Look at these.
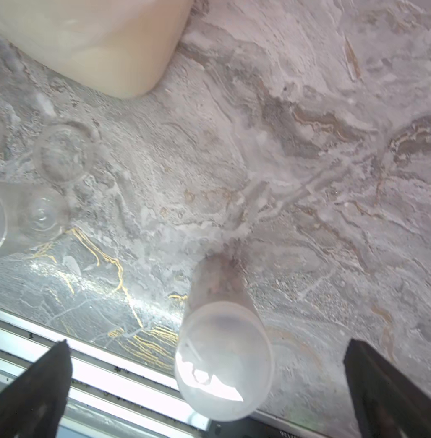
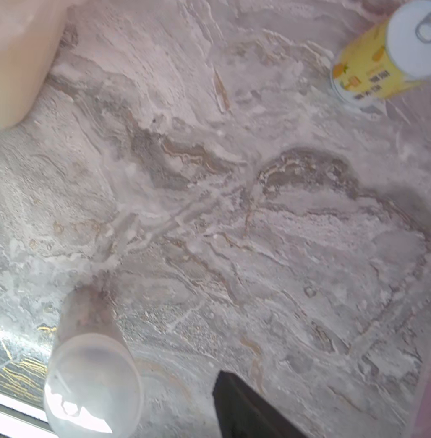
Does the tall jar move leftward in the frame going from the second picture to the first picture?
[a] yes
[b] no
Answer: [b]
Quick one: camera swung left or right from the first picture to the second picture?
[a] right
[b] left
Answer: [a]
